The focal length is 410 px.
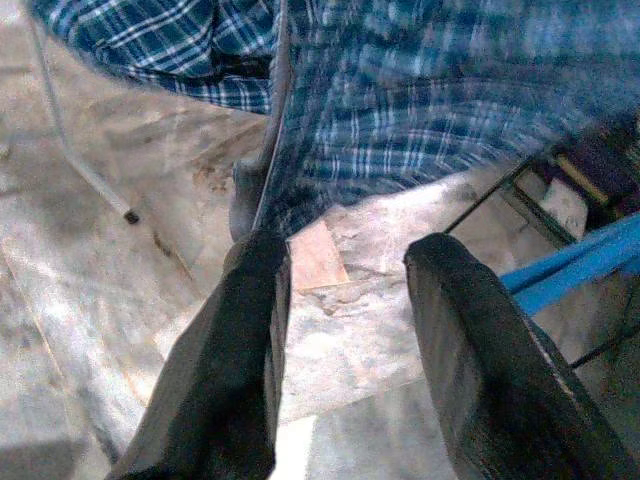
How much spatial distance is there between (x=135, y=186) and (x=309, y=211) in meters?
0.99

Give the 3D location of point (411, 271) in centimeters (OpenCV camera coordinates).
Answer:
(2.4, 1.0, 10.9)

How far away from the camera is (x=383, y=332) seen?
106.9cm

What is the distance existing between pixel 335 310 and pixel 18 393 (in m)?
0.66

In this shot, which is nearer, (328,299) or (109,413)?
(109,413)

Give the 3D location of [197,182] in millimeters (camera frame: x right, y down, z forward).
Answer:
(-331, -143, 1102)

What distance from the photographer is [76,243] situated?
870 millimetres

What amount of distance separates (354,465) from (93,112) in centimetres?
108.6

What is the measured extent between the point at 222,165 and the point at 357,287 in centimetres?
52.2

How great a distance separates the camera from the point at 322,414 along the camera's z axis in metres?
0.87

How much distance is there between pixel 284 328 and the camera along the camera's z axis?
6.7 cm

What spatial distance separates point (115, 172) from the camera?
101.1 centimetres

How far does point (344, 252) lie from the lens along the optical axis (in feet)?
3.88

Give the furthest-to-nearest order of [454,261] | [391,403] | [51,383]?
[391,403] > [51,383] > [454,261]

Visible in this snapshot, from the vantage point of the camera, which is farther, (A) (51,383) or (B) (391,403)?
(B) (391,403)

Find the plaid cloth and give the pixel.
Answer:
(420, 111)

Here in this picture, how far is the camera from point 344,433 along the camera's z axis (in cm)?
86.8

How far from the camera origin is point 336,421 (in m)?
0.88
